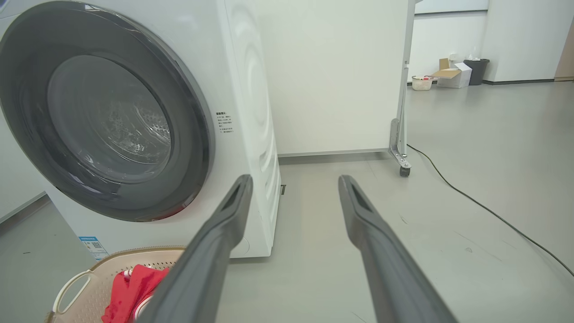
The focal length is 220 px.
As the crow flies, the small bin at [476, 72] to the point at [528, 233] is 2.82 m.
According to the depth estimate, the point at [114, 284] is 0.52 m from the camera.
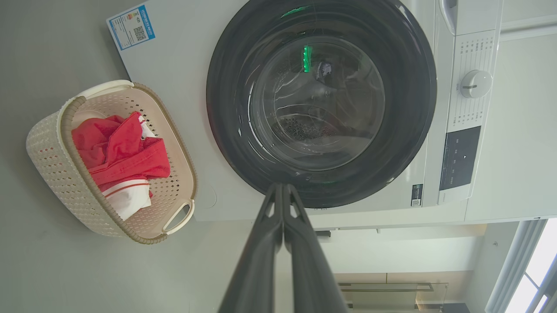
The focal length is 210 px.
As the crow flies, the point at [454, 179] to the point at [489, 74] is 0.21 m.
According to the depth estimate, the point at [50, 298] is 0.33 m from the camera.
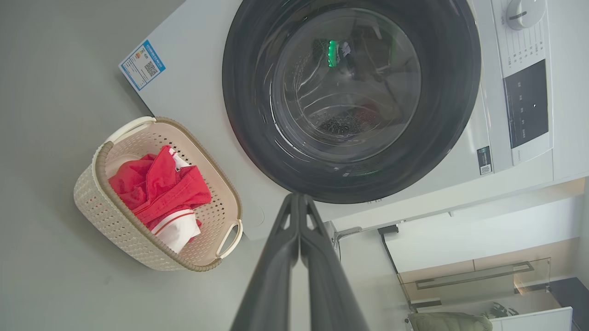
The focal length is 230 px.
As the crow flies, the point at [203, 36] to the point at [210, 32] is 0.02 m.
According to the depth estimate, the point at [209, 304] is 0.55 m from the camera.
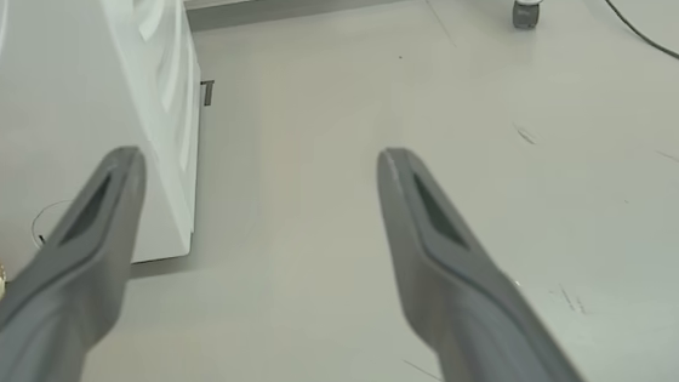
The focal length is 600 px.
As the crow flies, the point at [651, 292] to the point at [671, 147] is 0.24 m.
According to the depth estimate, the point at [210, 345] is 0.62 m from the camera.
